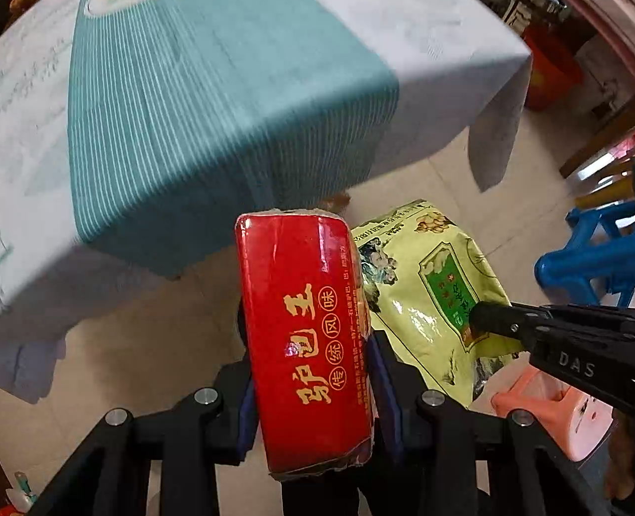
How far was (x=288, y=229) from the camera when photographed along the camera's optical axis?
9.6 cm

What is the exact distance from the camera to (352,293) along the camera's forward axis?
0.100 metres

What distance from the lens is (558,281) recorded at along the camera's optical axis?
750 mm

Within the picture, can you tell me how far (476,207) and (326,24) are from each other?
84.2 centimetres

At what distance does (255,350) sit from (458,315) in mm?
135

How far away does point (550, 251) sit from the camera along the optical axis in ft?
2.798

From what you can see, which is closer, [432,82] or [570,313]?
[570,313]

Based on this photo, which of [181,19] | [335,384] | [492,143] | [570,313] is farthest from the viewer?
[492,143]

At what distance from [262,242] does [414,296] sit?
0.344 ft

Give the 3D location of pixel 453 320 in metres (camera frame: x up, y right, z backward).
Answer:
(-0.038, 0.082, -0.170)

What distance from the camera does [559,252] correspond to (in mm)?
761

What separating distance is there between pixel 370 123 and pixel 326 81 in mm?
47

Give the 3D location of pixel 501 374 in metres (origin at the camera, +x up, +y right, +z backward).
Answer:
(-0.356, 0.569, -0.770)

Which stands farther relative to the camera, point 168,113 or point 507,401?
point 507,401

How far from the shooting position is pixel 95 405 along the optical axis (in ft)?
2.309

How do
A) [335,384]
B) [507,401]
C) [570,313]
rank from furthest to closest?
[507,401], [570,313], [335,384]

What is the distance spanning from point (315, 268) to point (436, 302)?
10.3cm

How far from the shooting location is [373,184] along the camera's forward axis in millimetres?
860

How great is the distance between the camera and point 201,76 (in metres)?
0.171

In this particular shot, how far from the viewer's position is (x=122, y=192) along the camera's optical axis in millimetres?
153

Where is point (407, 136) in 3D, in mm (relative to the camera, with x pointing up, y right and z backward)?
(108, 80, -249)

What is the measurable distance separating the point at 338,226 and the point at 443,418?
0.067 metres
